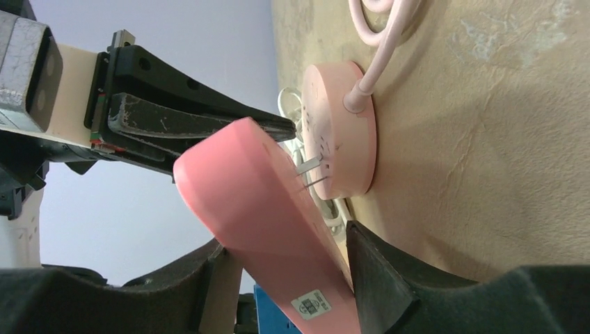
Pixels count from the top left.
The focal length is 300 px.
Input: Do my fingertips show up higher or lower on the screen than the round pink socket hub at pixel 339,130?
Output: Lower
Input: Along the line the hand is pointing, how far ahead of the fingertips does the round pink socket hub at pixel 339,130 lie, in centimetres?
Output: About 5.8 centimetres
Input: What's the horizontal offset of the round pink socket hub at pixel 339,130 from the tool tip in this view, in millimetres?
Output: Right by 25 millimetres
